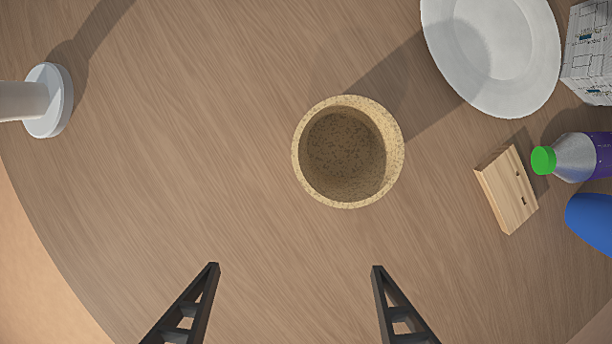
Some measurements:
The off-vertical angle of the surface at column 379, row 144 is 5 degrees.
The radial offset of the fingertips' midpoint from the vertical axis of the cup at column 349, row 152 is 5.0 centimeters.
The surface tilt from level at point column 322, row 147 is 0 degrees.
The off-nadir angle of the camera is 10 degrees.
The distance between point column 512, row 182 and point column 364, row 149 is 16.6 centimeters.
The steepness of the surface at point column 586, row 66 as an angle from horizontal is 90 degrees.
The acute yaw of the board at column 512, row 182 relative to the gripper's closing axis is 53 degrees.
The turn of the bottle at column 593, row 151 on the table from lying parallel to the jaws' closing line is 5 degrees.
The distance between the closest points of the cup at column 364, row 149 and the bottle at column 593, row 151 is 17.4 centimeters.
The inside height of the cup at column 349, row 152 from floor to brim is 6.7 centimeters.
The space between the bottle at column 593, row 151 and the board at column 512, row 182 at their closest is 0.9 centimeters.
